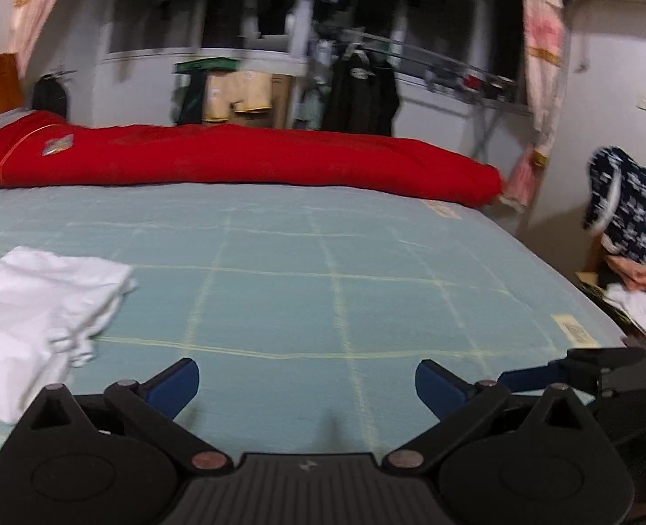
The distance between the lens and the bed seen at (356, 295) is 43 centimetres.
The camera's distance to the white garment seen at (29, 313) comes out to 23 centimetres.
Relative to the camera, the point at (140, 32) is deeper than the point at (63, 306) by 162 centimetres.
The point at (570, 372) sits 18 centimetres from the camera.
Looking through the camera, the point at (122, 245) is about 45 centimetres away.
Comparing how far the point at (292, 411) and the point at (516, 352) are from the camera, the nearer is the point at (292, 411).
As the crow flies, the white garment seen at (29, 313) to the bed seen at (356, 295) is 38 centimetres.
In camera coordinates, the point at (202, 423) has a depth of 22 centimetres.
